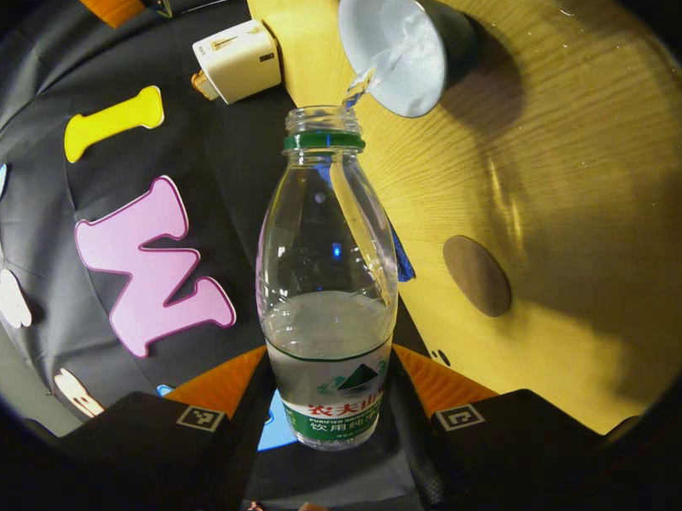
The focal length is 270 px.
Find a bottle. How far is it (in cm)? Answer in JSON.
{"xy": [328, 258], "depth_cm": 9.4}
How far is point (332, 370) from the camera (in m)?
0.094
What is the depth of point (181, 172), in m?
0.508
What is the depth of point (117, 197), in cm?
45.5
